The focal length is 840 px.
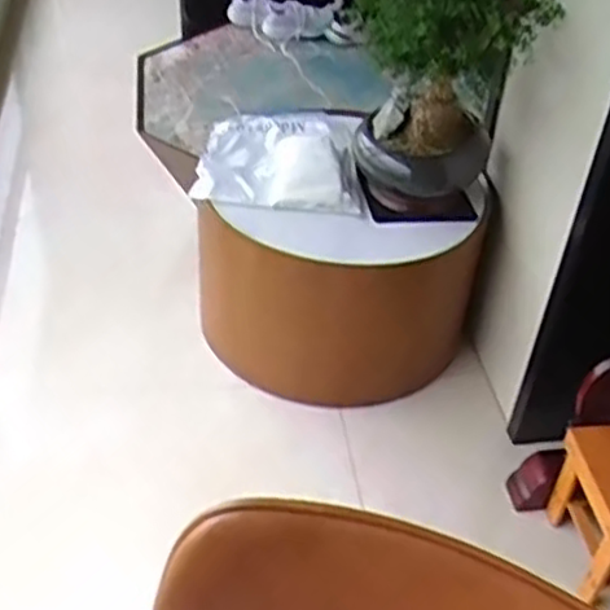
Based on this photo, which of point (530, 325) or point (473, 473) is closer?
point (473, 473)

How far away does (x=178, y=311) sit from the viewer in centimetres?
244.0

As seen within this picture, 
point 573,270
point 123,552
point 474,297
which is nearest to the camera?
point 573,270

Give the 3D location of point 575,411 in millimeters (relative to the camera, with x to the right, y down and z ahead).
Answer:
(582, 228, 1774)

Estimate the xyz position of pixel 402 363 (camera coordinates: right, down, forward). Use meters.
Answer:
(0.228, 0.136, 1.953)

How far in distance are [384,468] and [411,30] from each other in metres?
0.943

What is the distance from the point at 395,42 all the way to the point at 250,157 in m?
0.447

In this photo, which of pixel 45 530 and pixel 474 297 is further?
pixel 45 530

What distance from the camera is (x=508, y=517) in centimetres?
184.0

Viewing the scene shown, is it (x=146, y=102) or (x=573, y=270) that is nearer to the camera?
(x=573, y=270)

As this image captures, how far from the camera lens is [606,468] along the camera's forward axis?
1.514m

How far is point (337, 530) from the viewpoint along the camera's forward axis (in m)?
0.452

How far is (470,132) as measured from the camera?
6.085 feet

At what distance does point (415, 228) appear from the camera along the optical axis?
1836 mm

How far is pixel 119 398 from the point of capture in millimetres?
2546

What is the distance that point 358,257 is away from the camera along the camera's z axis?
6.019 feet

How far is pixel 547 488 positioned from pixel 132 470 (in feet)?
4.033

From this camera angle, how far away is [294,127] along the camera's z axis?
1991 millimetres

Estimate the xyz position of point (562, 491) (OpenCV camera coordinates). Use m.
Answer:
(0.547, 0.396, 1.749)

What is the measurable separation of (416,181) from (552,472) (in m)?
0.687

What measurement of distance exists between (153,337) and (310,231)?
905 millimetres

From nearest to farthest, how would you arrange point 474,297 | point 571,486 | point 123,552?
point 571,486, point 474,297, point 123,552

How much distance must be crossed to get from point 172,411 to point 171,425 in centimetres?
4.2
